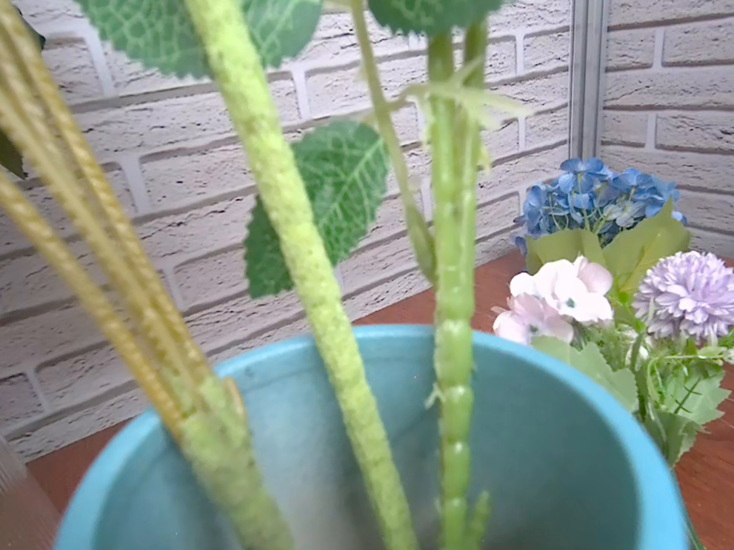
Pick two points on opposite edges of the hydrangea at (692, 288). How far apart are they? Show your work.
Real size ≈ 5.4 cm
Edge pixels: (685, 335), (698, 252)
Apparent size = √((698 - 685)² + (335 - 252)²) = 84 px
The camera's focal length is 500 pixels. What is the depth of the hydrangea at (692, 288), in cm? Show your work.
Distance from the camera = focal length × real size / apparent size = 500 × 5.4 / 84 = 32.1 cm
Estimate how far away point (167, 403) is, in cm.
7.3
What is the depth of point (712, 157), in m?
0.610
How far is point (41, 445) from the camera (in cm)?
45.5
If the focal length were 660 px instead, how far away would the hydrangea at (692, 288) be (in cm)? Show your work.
Distance from the camera = focal length × real size / apparent size = 660 × 5.4 / 84 = 42.4 cm
